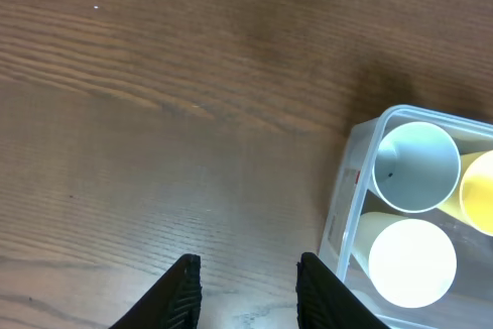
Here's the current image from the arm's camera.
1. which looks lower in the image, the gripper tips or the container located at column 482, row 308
In the image, the container located at column 482, row 308 appears lower than the gripper tips.
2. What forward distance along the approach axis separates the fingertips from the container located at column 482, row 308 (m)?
Something like 0.189 metres.
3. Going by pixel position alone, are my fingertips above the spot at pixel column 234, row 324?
Yes.
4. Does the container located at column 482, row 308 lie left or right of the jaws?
Right for the container located at column 482, row 308.
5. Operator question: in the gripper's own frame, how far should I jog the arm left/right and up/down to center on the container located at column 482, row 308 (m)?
Shift 0.281 metres right and 0.255 metres down.
